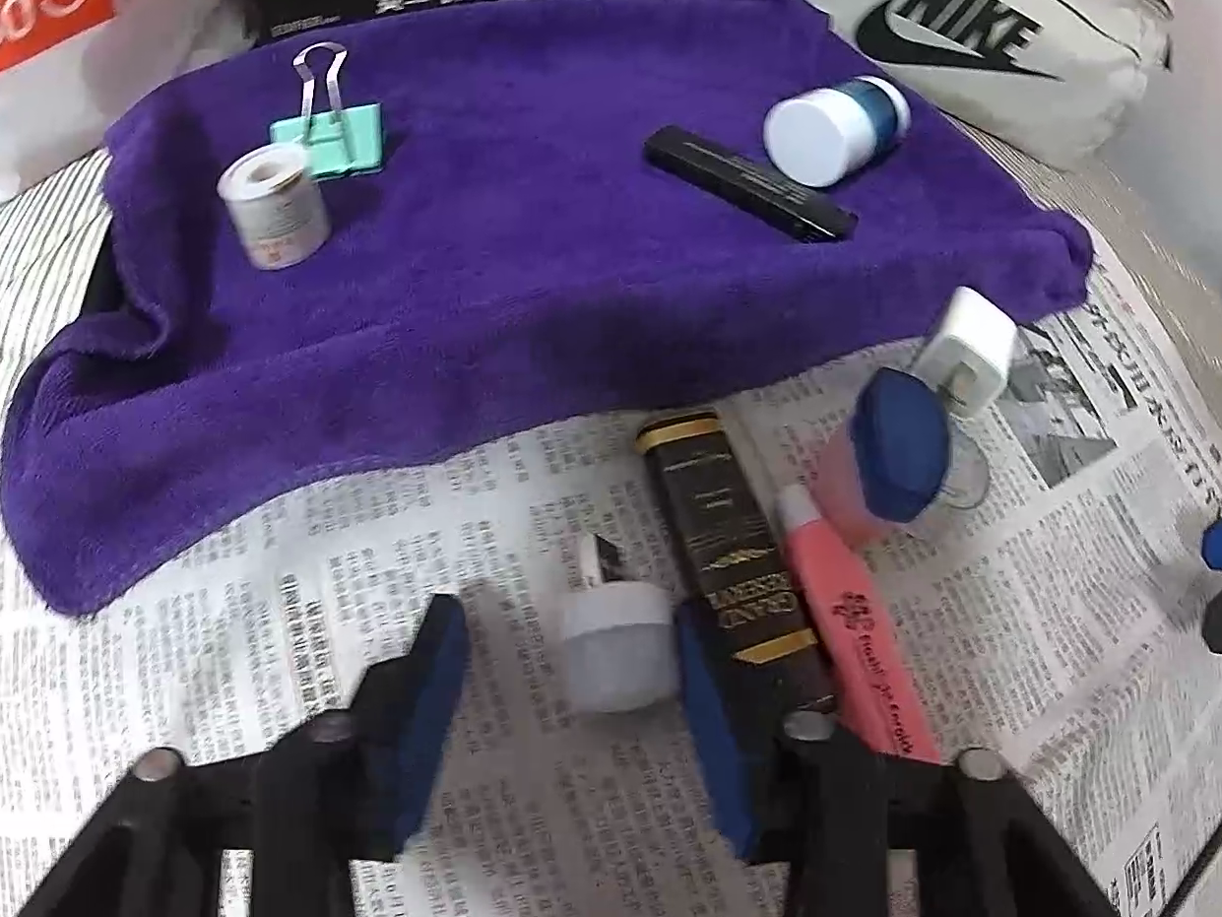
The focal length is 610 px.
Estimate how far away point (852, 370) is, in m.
0.168
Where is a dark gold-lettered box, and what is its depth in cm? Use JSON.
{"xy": [731, 553], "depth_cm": 12.7}
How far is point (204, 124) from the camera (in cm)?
19.7
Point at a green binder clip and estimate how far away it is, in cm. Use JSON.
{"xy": [337, 134], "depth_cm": 18.8}
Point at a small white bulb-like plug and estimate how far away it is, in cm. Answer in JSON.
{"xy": [617, 651], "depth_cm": 10.7}
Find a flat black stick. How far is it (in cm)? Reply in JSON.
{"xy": [750, 183], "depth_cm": 18.7}
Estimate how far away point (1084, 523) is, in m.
0.144
